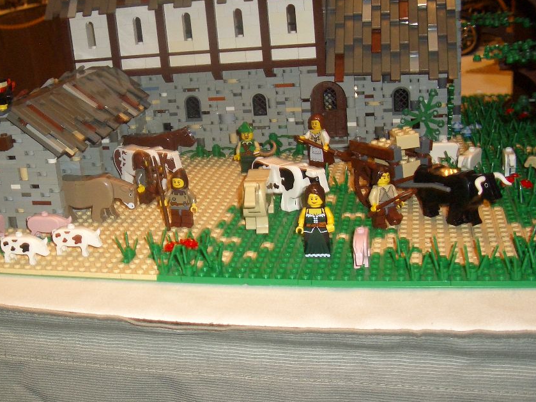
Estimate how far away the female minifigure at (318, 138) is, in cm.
64.3
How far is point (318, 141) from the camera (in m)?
0.63
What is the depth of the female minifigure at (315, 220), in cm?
46.1
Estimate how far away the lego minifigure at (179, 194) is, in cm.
53.1
